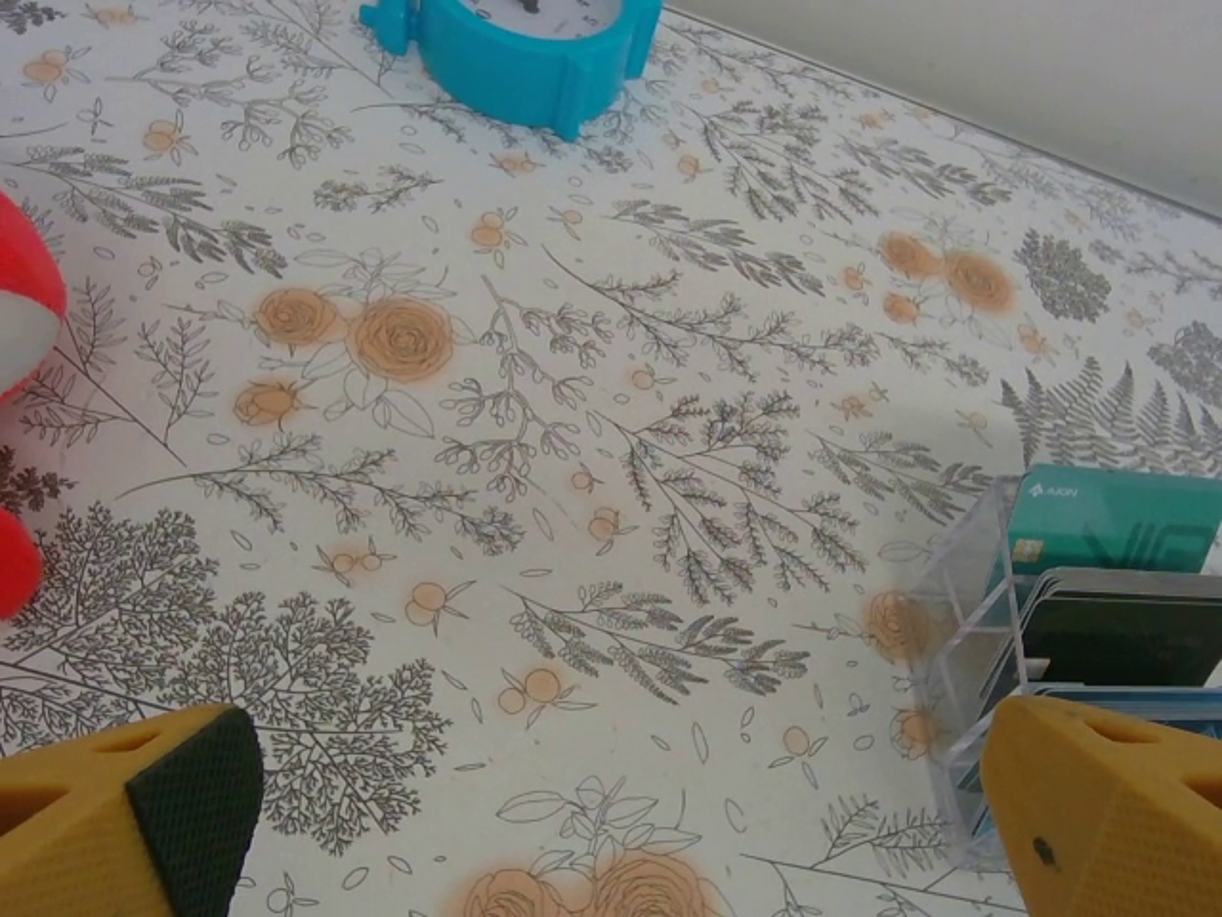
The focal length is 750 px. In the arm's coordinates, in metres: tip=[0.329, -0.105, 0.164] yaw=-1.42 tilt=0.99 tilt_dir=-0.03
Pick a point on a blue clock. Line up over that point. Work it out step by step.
Blue clock: at (527, 62)
Spot straight below the gripper: (489, 827)
Offset right in the image ≈ -0.007 m (measured in the arm's xy plane; from this camera angle, the point appears right of the landing spot)
Offset up in the image ≈ 0.307 m
Image right, in the arm's axes = (cos(yaw), sin(yaw)) = (cos(-1.42), sin(-1.42)) = (0.150, -0.989)
Image up, in the arm's axes = (-sin(yaw), cos(yaw)) = (0.989, 0.150)
Move = offset right · image right + offset up · image up = -0.007 · (0.150, -0.989) + 0.307 · (0.989, 0.150) = (0.303, 0.053) m
Goal = tip + move = (0.329, -0.105) + (0.303, 0.053) = (0.632, -0.052) m
Distance to move = √(0.303² + 0.053²) = 0.308 m
Lined up before moving (within 0.02 m)? 0.308 ≥ 0.02, so no
